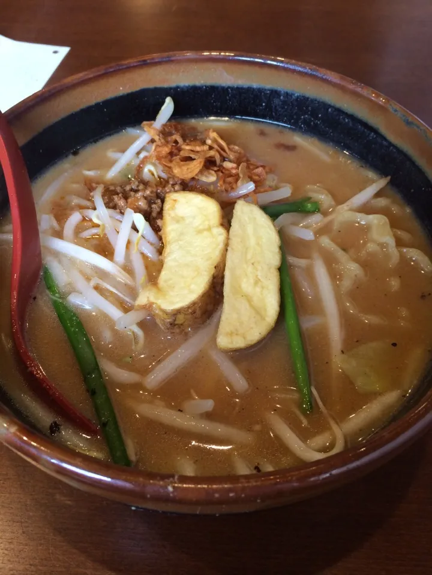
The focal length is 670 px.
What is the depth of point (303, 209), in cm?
32.8
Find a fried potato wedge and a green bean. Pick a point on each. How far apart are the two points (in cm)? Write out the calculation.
Fried potato wedge: pixel (250, 279), depth ≈ 29.4 cm
Green bean: pixel (88, 372), depth ≈ 27.5 cm
Gap in the image plane ≈ 7.7 cm
Depth gap = 29.4 − 27.5 = 1.9 cm
Straight-line distance = √(gap in the image plane² + depth gap²) = √(7.7² + 1.9²) = 7.9 cm
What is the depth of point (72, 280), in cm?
30.6
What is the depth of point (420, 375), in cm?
27.7
